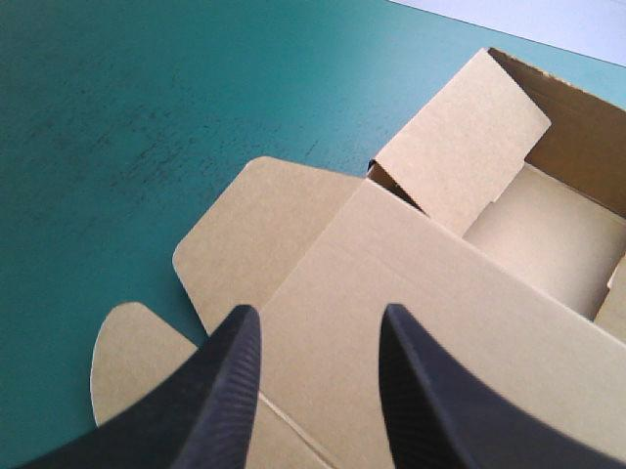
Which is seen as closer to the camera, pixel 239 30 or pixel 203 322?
pixel 203 322

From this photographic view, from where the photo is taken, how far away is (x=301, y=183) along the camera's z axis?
39.9 centimetres

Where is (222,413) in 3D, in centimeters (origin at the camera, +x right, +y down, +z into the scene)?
(-1.5, 3.3, 8.0)

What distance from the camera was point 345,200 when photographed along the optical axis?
1.245 ft

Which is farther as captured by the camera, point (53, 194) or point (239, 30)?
point (239, 30)

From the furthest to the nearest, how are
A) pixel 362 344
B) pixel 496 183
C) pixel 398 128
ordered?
1. pixel 398 128
2. pixel 496 183
3. pixel 362 344

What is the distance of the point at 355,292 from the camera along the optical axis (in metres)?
0.35

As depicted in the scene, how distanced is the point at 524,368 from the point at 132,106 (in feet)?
1.52

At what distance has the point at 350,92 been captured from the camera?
57.3cm

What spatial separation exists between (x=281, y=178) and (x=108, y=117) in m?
0.24

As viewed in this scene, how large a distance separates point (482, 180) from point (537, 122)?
9.4 centimetres

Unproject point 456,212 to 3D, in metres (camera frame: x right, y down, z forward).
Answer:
(0.117, 0.000, 0.391)

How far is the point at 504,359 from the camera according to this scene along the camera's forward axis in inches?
12.72

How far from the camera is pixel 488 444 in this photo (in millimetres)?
65

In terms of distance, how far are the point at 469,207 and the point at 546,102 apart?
0.14 metres

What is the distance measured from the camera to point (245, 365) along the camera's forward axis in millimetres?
100

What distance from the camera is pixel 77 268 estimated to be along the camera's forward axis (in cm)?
43.1
